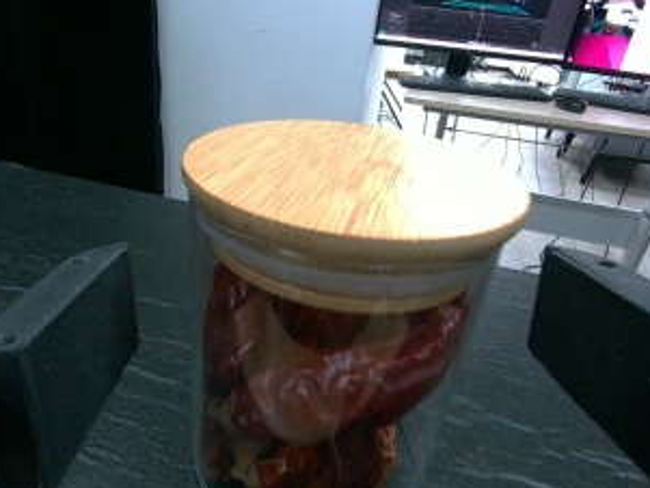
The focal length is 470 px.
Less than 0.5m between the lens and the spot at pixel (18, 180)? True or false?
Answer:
True.
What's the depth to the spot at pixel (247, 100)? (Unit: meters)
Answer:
Approximately 1.508m.
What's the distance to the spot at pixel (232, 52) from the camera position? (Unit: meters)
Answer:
Approximately 1.436m.
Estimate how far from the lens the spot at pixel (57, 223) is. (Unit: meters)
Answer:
Approximately 0.203m.
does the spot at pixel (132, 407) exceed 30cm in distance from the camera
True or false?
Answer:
False.
